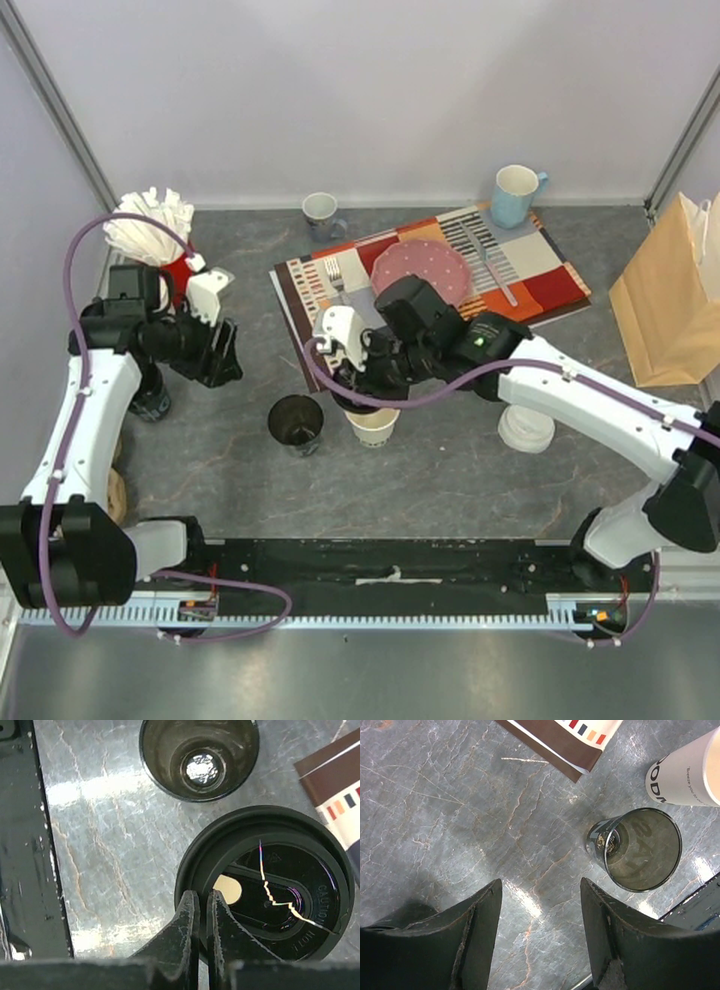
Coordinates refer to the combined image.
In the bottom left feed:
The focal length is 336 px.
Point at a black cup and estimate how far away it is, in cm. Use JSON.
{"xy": [201, 742], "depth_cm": 33.4}
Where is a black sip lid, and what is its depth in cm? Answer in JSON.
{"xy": [279, 887], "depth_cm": 16.4}
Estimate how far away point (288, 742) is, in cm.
33.8
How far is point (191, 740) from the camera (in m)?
0.332
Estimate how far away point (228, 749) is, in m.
0.332
